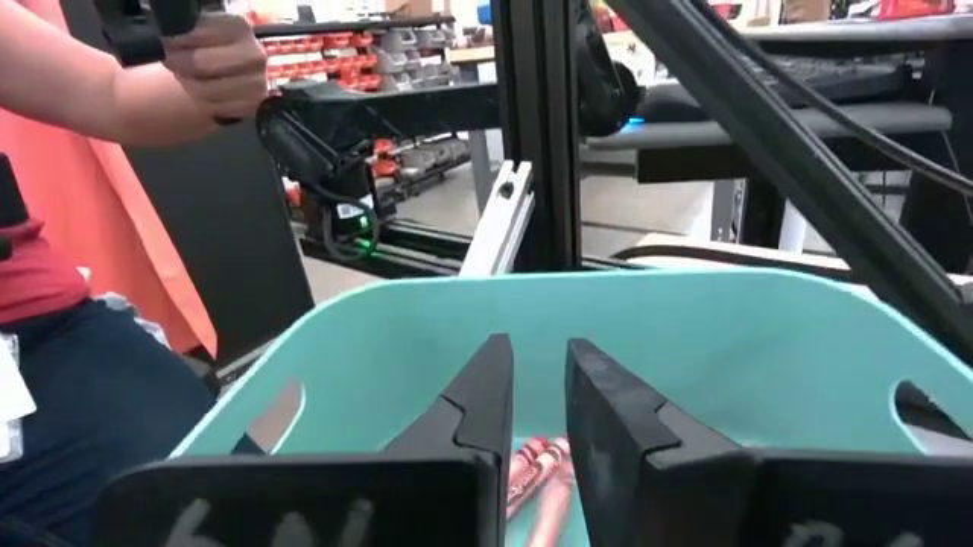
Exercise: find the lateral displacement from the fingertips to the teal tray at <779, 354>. Best guess: 101 millimeters right.
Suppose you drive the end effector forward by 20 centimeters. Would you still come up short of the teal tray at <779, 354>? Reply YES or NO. NO
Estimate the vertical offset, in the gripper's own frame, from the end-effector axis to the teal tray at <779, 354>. It's 39 millimeters down in the gripper's frame.
